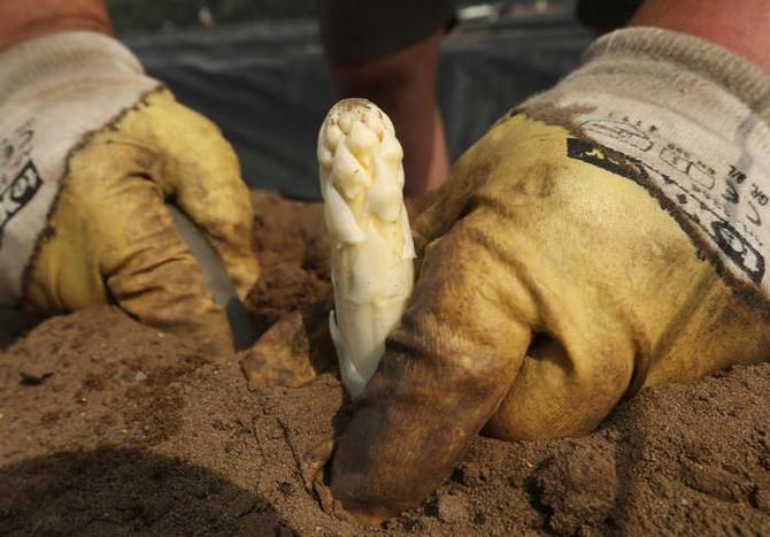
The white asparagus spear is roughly 0.025 m across.
